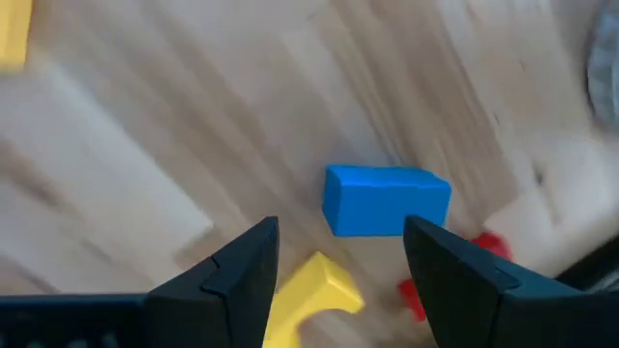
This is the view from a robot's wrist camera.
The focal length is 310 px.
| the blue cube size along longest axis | 67 millimetres. |
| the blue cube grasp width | 39 millimetres. |
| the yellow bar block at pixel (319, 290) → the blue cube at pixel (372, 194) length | 63 millimetres. |
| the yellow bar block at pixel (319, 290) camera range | 174 millimetres. |
